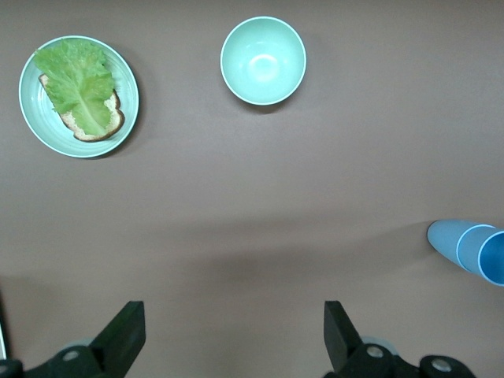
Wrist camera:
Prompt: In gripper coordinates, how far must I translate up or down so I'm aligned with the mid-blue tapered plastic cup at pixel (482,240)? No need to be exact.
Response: You'd move 0.03 m down.

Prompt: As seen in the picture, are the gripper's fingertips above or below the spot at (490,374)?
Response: In the picture, the gripper's fingertips are above the spot at (490,374).

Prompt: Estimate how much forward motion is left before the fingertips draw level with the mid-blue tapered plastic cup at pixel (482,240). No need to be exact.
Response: Close to 0.27 m.

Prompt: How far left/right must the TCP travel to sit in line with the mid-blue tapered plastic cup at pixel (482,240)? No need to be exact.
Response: Approximately 0.34 m to the right.

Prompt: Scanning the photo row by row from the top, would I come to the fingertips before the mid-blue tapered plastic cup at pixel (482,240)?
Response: No.

